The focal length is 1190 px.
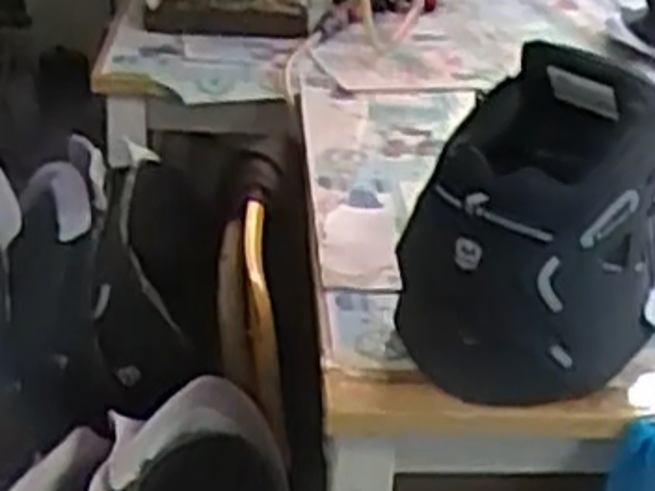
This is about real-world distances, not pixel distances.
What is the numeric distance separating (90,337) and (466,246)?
348 mm

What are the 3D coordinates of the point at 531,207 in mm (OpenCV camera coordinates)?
(118, -22, 678)

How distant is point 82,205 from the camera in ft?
3.144

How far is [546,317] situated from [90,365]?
1.200 feet

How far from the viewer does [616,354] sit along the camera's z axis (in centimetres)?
78.3

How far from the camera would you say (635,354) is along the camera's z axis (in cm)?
80.7

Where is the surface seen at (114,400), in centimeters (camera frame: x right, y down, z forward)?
(-15.6, 11.4, 89.5)

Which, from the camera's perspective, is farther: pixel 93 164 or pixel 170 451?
pixel 93 164

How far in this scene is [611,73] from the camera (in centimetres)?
71.5

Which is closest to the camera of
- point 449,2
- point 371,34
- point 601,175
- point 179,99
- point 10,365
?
point 601,175

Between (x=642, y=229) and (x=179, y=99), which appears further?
(x=179, y=99)

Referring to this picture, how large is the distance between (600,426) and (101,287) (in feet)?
1.275

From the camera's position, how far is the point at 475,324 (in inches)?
28.70

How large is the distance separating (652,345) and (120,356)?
0.392 metres

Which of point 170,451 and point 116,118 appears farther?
point 116,118

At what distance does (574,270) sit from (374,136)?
464mm

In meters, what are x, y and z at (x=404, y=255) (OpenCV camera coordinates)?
(0.051, 0.007, 0.771)

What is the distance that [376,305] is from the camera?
84.3cm

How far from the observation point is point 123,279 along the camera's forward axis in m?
0.919

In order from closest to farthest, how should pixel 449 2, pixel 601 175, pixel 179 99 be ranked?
pixel 601 175 → pixel 179 99 → pixel 449 2

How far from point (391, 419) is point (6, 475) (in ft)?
1.021

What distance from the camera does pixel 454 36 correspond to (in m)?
1.404

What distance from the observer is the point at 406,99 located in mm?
1227
